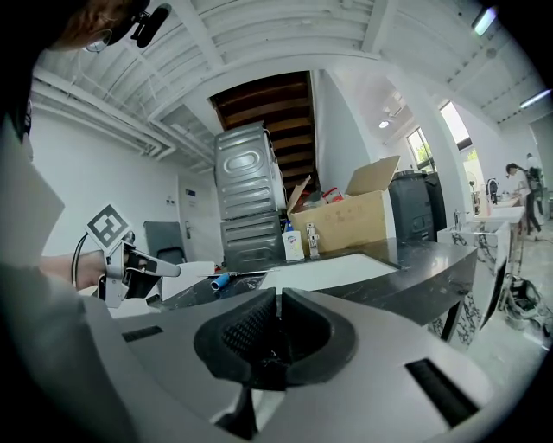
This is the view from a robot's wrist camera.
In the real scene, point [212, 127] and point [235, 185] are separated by 1.470 meters, point to point.
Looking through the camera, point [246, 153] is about 1.040 meters away.
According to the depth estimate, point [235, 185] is 1.045 meters from the camera.
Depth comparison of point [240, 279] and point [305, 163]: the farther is point [305, 163].
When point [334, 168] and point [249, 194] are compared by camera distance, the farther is point [334, 168].
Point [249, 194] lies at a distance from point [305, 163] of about 1.727 meters.
